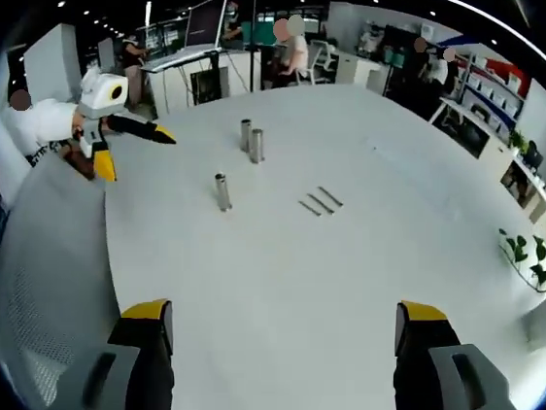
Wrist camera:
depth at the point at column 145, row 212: 291 mm
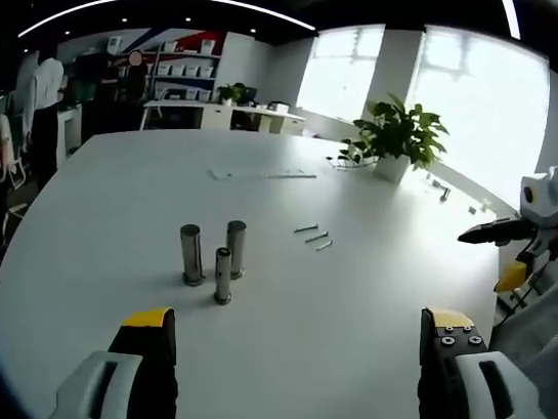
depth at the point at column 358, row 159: 705 mm
